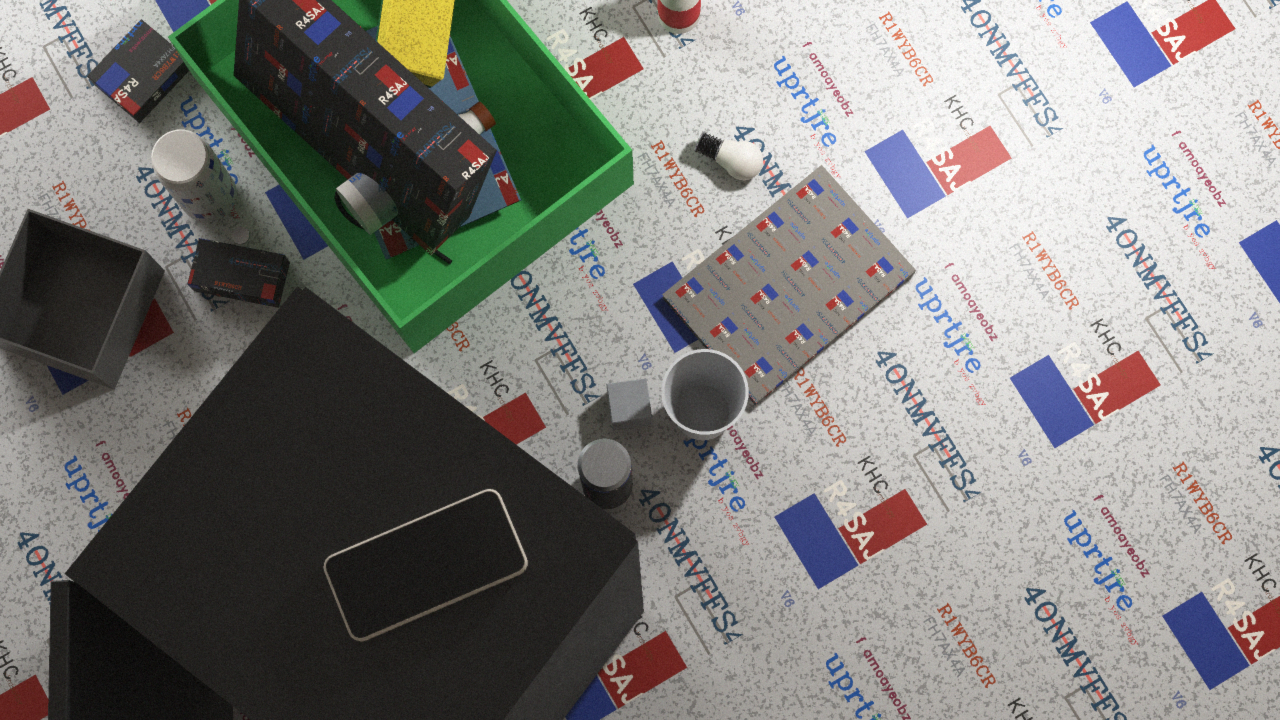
In this image, the depth of the bin located at 74,298 is roughly 2.17 m.
In this image, the depth of the cube located at 629,404 is roughly 2.10 m.
In this image, the depth of the book located at 789,282 is roughly 2.15 m.
In this image, the depth of the box located at 363,111 is roughly 1.96 m.
In this image, the depth of the surface at 840,479 is roughly 2.12 m.
In this image, the depth of the surface at 713,281 is roughly 2.15 m.
Of the surface at 884,523 and the surface at 367,636, the more remote from the camera is the surface at 884,523.
